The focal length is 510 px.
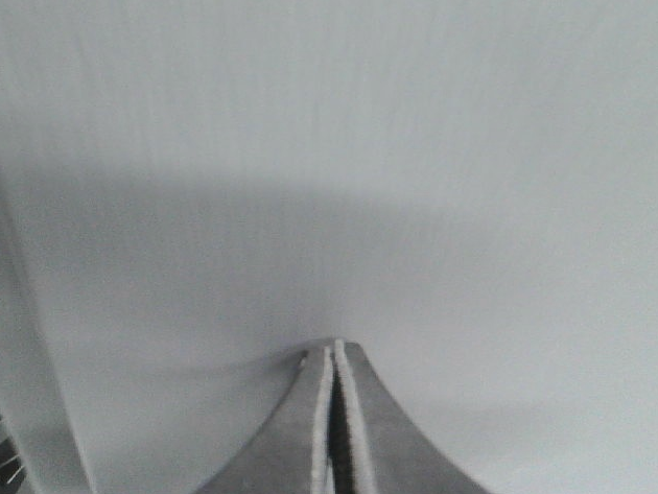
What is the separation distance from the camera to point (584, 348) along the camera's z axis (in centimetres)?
13.3

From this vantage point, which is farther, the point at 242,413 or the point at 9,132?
the point at 242,413

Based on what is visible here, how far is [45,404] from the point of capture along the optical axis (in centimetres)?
12.2

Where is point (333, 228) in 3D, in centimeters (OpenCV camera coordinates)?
(0.1, -0.4, 10.6)

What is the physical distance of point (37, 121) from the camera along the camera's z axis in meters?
0.09

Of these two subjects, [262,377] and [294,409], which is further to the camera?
[262,377]

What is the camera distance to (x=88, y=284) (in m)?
0.11

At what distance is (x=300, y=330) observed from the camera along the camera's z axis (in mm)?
119

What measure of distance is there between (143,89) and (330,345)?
0.07m

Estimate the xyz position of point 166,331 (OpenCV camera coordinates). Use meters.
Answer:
(-0.036, 0.019, 0.115)

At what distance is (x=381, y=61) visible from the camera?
0.296ft

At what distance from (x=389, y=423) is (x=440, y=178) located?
4.9cm

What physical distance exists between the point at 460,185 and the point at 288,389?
0.05 metres

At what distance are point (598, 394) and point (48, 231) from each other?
14.3 cm

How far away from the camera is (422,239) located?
11.0 centimetres

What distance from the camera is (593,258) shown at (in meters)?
0.12

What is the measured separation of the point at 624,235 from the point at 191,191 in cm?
9.6

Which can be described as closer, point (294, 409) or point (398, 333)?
point (294, 409)

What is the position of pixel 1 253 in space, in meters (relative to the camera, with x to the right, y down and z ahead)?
(-0.064, 0.001, 0.101)

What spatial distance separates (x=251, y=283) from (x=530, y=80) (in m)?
0.07

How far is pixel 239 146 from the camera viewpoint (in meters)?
0.10
